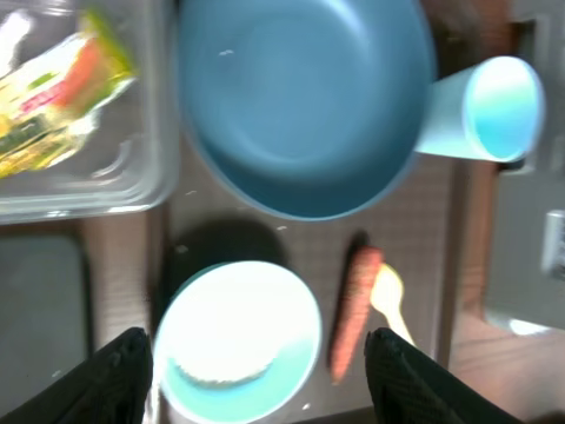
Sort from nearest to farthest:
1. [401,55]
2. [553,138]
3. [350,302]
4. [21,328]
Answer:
[21,328] → [401,55] → [350,302] → [553,138]

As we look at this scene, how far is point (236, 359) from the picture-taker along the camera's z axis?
0.30 m

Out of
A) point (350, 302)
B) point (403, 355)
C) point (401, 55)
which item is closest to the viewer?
point (403, 355)

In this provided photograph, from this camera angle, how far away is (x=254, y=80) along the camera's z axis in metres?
0.30

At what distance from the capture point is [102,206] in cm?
17.3

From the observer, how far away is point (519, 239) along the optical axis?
0.40 m

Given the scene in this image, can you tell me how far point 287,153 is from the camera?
1.033 ft

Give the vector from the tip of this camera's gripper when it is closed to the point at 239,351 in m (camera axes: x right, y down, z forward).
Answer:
(-0.027, 0.077, 0.206)

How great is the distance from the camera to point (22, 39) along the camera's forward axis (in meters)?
0.22

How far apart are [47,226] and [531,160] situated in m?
0.43

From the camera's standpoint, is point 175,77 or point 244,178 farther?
point 244,178

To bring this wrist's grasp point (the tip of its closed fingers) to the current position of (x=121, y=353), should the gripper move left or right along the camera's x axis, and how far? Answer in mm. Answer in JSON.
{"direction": "left", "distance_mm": 28}

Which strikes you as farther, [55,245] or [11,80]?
[55,245]

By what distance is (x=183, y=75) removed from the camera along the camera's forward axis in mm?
244

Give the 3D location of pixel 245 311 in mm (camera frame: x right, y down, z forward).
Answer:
(-30, 78, 301)

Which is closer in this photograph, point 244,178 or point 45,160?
point 45,160

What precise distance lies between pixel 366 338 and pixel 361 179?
0.519ft

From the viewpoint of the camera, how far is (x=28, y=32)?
22.6cm

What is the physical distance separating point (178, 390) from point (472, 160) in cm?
34.9

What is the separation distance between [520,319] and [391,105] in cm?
25.6

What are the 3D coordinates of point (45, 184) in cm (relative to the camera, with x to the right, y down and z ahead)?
(-15.8, -1.8, 24.3)

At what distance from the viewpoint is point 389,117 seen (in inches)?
12.76

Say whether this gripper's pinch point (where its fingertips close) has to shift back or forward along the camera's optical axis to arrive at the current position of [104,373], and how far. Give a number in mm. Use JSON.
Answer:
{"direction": "back", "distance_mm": 24}

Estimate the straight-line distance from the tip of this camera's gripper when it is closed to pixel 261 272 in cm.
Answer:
17.9

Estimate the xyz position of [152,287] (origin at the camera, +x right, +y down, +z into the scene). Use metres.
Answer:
(-0.099, 0.058, 0.284)

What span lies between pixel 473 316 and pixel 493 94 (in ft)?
0.78

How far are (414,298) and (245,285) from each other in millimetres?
190
